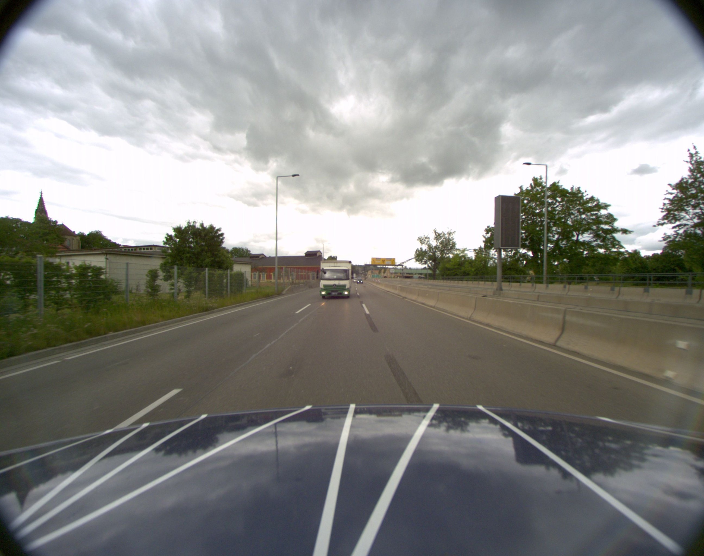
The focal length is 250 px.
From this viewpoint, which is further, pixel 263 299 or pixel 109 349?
pixel 263 299

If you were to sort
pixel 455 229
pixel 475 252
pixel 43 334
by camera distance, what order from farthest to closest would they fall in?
pixel 455 229 → pixel 475 252 → pixel 43 334

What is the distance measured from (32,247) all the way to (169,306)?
1538 centimetres

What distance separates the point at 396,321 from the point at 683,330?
6418 mm

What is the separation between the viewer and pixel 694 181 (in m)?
14.9

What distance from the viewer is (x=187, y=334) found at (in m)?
7.83

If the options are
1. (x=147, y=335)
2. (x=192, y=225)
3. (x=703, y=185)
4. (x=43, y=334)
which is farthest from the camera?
(x=192, y=225)

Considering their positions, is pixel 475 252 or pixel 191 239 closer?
pixel 191 239

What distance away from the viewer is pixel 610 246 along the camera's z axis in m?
23.2

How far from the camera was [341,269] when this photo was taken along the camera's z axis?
62.5ft

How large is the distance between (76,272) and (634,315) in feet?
49.6

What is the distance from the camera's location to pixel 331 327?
8.64 meters

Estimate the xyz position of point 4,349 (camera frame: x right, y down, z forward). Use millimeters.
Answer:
(-7005, 1375, 4967)

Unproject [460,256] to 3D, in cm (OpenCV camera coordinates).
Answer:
(2325, -522, 5348)

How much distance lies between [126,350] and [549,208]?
111 ft

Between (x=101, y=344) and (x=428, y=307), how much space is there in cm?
1200

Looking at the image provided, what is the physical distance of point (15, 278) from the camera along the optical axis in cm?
697

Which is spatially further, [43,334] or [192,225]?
[192,225]

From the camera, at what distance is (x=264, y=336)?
24.3 ft

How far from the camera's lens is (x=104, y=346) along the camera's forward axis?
21.1 feet

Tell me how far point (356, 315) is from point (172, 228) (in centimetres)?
2447

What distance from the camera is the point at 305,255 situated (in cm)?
7841

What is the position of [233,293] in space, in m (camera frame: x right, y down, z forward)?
(-9.48, 0.98, 19.63)
